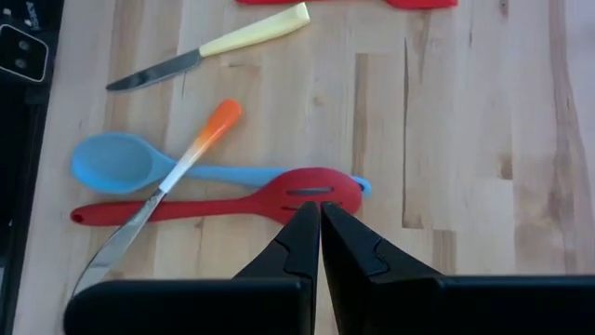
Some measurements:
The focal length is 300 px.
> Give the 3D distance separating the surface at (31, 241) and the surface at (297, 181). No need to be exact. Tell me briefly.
The surface at (31, 241) and the surface at (297, 181) sit about 28 cm from each other.
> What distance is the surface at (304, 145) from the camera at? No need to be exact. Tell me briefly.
Along the camera's viewing axis, the surface at (304, 145) is 27 cm out.
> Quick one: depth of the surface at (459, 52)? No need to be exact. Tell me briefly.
The camera is separated from the surface at (459, 52) by 27 cm.
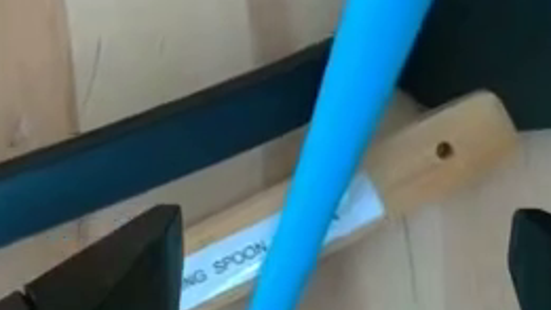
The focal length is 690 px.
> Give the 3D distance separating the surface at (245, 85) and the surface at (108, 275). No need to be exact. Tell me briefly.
The surface at (245, 85) and the surface at (108, 275) sit about 8 cm from each other.
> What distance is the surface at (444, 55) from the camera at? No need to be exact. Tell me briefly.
Along the camera's viewing axis, the surface at (444, 55) is 16 cm out.
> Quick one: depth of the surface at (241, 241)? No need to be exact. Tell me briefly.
The camera is separated from the surface at (241, 241) by 17 cm.
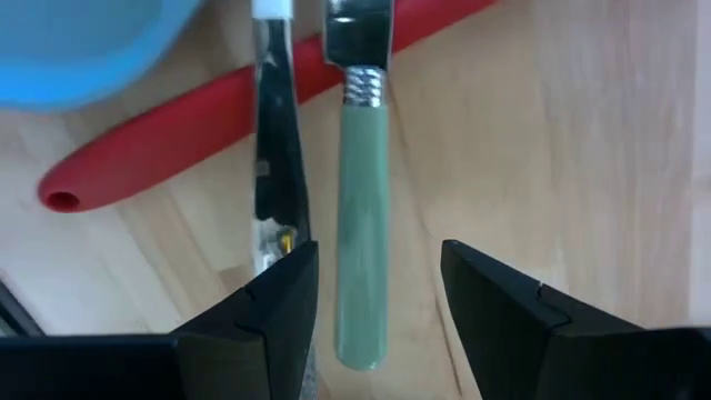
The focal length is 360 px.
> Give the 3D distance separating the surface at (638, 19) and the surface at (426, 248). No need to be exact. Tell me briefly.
The surface at (638, 19) and the surface at (426, 248) sit about 9 cm from each other.
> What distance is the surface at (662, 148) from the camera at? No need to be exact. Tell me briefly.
Along the camera's viewing axis, the surface at (662, 148) is 12 cm out.
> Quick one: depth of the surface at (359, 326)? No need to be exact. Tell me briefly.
The camera is separated from the surface at (359, 326) by 12 cm.
